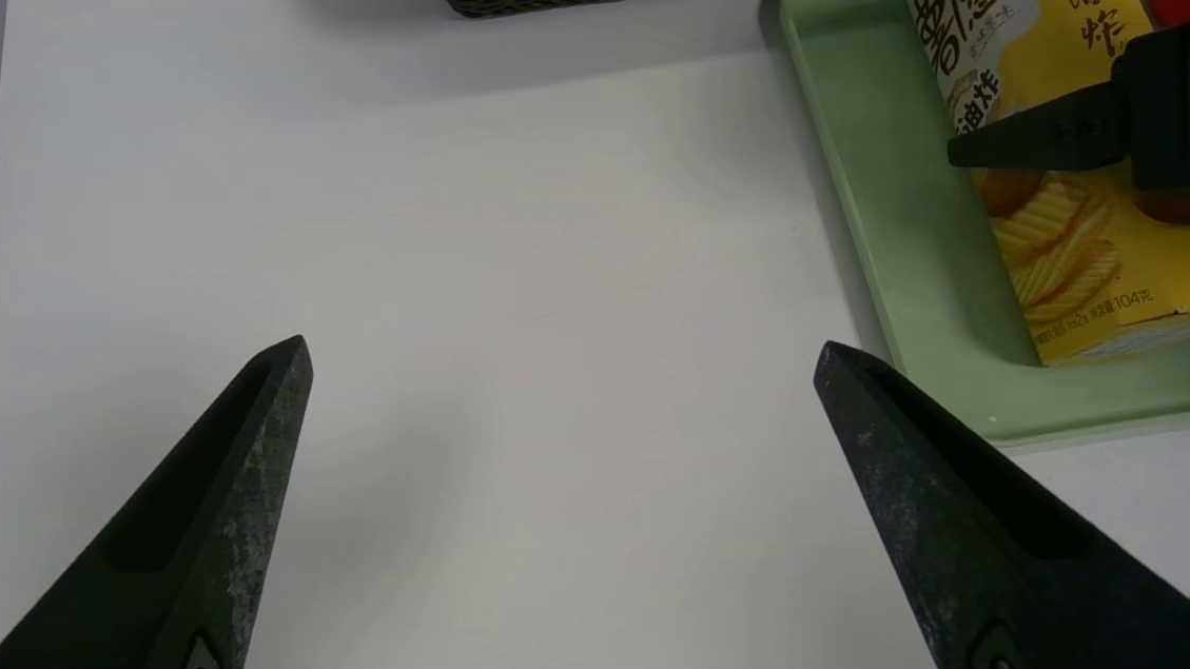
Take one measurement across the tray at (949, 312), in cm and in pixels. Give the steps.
True size ≈ 23.0 cm
Edges: (789, 47), (1106, 434)
Size in the image = √((1106 - 789)² + (434 - 47)²) = 500 px
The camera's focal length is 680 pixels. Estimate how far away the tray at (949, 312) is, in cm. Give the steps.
Depth = focal length × true size / size in the image = 680 × 23.0 / 500 = 31.3 cm
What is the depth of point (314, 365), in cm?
31.7
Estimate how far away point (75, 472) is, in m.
0.309
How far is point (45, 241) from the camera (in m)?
0.346
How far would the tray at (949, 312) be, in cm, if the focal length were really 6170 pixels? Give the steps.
Depth = focal length × true size / size in the image = 6170 × 23.0 / 500 = 283.8 cm
